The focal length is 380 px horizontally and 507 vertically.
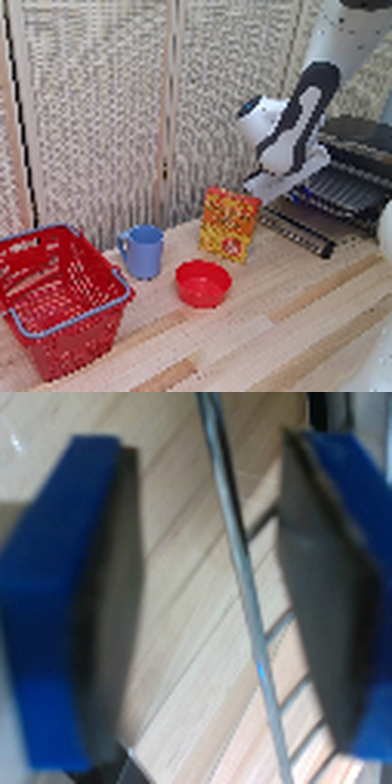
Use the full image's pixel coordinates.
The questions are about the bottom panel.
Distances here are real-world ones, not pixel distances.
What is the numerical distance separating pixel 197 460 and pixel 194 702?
0.377ft

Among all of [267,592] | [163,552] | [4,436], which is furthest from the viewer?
[267,592]

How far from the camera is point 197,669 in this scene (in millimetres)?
226

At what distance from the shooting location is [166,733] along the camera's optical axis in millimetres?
227

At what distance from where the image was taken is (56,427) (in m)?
0.130

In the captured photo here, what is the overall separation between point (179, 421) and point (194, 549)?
50 millimetres

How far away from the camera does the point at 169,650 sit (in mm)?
205

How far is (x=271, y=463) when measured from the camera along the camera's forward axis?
208mm

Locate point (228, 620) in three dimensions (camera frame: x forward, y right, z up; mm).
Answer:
(230, 19, -15)

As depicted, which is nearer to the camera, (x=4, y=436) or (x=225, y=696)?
(x=4, y=436)

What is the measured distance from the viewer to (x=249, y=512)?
21.0 cm

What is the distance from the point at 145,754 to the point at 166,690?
0.032m

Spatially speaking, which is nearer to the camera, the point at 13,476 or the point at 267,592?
the point at 13,476

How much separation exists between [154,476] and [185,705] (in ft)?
0.372

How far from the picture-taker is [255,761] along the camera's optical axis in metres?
0.321

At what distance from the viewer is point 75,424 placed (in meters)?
0.134

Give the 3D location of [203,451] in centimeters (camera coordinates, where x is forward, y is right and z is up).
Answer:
(17.5, 0.3, 4.7)
